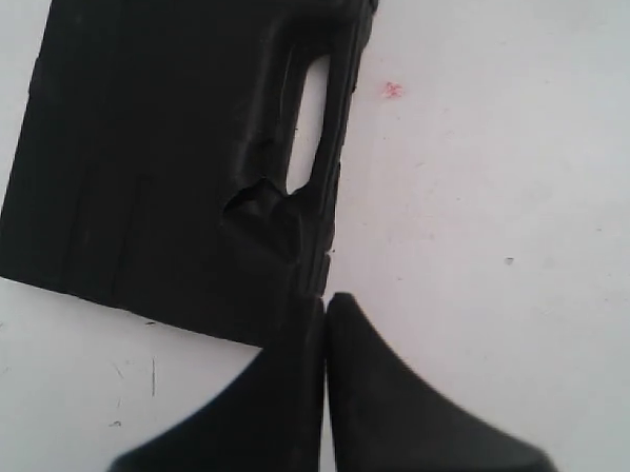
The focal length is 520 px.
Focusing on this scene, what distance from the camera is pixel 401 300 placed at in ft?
1.043

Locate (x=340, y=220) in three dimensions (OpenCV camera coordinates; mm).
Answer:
(17, -10, 332)

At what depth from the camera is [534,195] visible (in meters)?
0.301

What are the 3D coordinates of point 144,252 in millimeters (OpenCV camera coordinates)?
(-101, 10, 309)

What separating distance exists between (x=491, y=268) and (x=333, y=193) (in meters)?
0.102

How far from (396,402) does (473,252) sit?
25.0 centimetres

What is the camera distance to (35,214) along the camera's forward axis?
1.085 feet

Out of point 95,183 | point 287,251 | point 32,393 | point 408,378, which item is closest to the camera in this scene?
point 408,378

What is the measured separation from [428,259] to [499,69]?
12.3 cm

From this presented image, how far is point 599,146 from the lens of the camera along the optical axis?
0.293m

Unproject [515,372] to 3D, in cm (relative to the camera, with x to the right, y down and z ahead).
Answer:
(11.3, 7.7, 29.8)

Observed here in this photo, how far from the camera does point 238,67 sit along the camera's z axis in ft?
0.978

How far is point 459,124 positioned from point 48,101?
0.259m

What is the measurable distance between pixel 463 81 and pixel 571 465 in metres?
0.225

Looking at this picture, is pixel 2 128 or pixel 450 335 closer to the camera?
pixel 450 335

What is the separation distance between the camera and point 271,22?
297 millimetres

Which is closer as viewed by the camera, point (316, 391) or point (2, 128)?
point (316, 391)

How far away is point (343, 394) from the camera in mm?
80

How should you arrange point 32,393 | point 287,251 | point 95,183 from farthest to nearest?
point 32,393 > point 95,183 > point 287,251

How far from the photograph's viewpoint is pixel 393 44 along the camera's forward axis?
0.332 m

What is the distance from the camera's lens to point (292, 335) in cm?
9.5

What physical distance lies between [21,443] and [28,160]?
211 millimetres

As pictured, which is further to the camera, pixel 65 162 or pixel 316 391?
pixel 65 162
